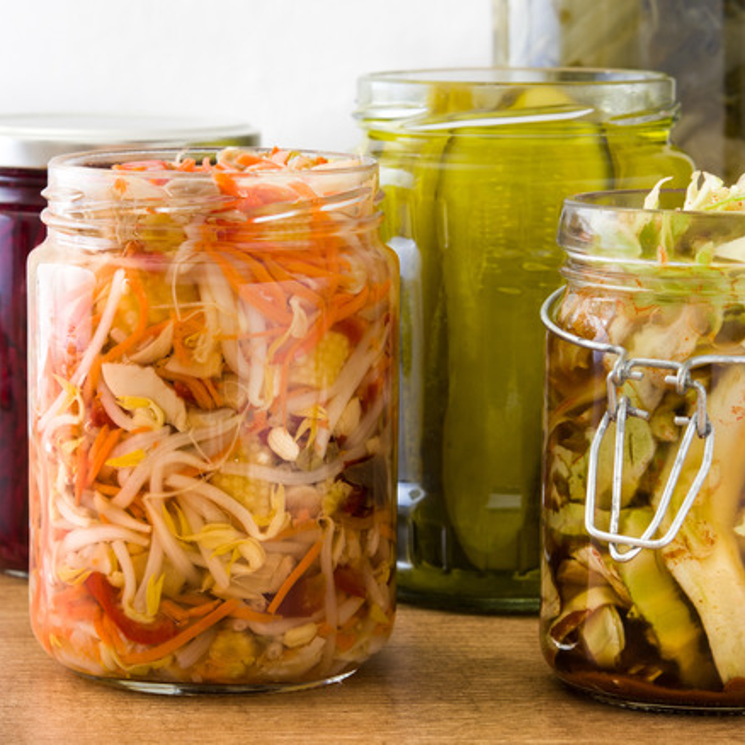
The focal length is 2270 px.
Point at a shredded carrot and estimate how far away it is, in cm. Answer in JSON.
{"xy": [179, 636], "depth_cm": 58.6}
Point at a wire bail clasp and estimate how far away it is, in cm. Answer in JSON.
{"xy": [619, 456], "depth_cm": 57.5}
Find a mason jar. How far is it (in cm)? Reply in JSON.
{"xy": [211, 420], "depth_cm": 58.2}
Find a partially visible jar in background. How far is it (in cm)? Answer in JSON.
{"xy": [489, 290], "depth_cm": 65.0}
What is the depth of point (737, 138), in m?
0.712
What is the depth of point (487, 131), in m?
0.648
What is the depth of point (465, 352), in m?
0.655
